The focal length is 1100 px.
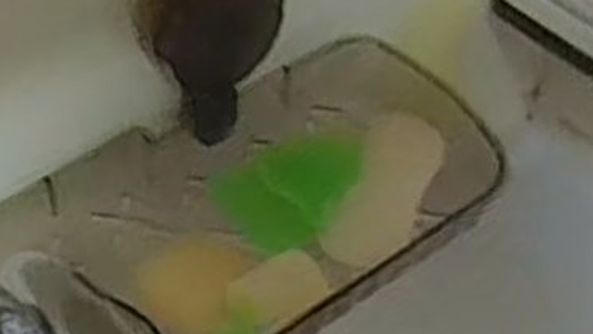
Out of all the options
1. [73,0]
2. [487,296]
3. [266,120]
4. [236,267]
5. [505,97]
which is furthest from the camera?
[505,97]

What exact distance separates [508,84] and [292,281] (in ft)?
1.062

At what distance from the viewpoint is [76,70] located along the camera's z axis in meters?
0.442

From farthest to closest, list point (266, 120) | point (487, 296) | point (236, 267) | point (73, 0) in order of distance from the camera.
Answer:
point (487, 296) > point (266, 120) > point (236, 267) > point (73, 0)

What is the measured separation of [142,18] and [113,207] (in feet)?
0.277

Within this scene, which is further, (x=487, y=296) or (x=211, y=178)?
(x=487, y=296)

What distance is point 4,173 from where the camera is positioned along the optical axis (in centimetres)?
44.2

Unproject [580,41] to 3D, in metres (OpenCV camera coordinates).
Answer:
(0.144, -0.064, 0.578)

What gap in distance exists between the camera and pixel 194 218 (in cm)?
48.1

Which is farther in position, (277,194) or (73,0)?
(277,194)

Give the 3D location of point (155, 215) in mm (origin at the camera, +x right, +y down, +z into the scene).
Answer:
(-62, 21, 480)

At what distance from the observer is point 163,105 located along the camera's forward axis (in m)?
0.460

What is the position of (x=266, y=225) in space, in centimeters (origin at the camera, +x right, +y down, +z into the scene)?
(-1.3, 2.5, 47.6)

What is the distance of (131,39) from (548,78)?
0.349 metres

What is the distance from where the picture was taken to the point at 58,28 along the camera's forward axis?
1.418 ft

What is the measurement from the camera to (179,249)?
47.5cm

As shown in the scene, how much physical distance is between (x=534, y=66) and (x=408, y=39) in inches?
6.56

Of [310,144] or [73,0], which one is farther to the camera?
[310,144]

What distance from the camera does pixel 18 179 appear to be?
446mm

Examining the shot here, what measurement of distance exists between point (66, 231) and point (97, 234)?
14 millimetres

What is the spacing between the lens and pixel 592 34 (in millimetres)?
571

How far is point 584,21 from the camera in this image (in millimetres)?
570

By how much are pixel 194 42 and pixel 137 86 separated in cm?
3.0
